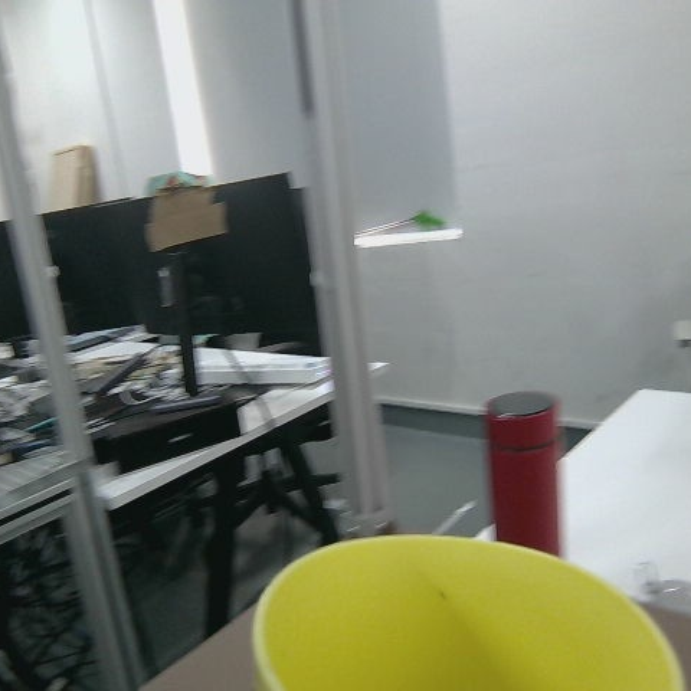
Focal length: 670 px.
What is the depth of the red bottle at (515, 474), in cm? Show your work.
Physical size ≈ 5.7 cm
Endpoints: (491, 475), (556, 473)
Apparent size = √((556 − 491)² + (475 − 473)²) = 65 px
Distance = focal length × physical size / apparent size = 670 × 5.7 / 65 = 58.8 cm
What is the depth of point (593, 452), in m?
0.929
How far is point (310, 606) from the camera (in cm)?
13.9
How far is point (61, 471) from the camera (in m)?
1.025
